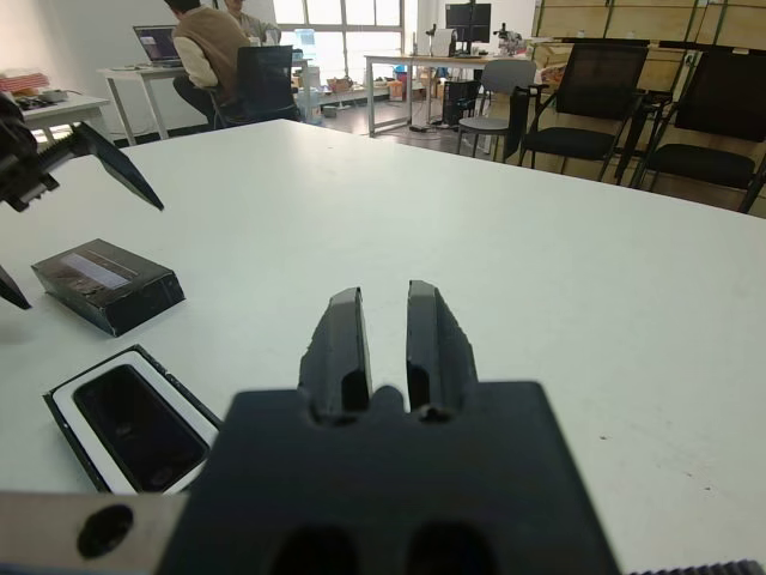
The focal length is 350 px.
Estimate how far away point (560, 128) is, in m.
1.971
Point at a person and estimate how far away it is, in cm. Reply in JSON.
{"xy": [211, 42], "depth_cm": 184.7}
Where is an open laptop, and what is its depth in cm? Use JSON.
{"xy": [153, 42], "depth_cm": 235.7}
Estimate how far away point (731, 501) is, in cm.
15.4
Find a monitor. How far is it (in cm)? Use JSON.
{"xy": [466, 18], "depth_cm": 313.1}
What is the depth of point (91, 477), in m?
0.143
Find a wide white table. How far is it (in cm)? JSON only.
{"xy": [624, 276], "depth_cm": 30.5}
